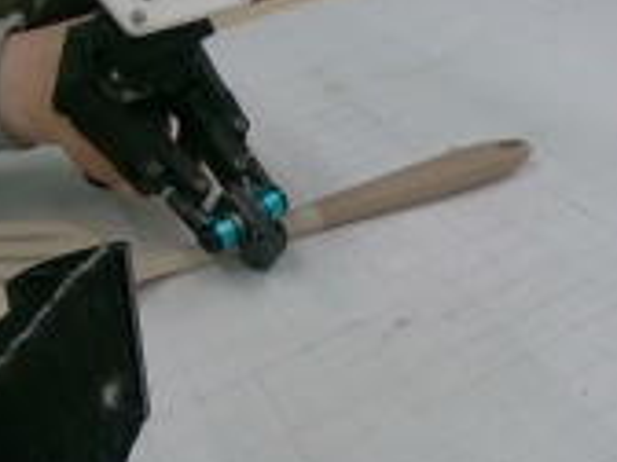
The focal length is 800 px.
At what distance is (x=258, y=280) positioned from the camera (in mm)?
383

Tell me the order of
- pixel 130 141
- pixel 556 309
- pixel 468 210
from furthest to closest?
pixel 468 210 > pixel 130 141 > pixel 556 309

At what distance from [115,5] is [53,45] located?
9.6cm

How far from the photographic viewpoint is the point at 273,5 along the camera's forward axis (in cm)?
71.0

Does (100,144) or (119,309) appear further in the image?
(100,144)

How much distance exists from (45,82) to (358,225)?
16.6 cm

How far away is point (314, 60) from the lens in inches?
23.40

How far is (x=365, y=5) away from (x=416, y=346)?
16.44 inches

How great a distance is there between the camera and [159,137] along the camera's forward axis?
0.372 m

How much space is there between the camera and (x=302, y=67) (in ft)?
1.920

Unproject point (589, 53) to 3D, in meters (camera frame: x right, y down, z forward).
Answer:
(0.186, -0.118, 0.514)

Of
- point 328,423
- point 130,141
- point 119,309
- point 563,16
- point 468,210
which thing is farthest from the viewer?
point 563,16

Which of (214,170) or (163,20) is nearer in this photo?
(163,20)

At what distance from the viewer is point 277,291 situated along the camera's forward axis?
0.373 metres

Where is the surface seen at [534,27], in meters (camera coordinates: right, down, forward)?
(0.164, -0.147, 0.565)

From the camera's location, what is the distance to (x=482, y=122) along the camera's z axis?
46.5 cm

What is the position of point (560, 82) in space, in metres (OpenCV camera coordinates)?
(0.159, -0.094, 0.490)

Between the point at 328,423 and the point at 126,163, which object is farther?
the point at 126,163

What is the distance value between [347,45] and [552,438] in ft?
1.314

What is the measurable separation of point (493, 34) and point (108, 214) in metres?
0.300

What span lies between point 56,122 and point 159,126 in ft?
0.187

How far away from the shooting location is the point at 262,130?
515 mm

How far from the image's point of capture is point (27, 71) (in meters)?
0.408
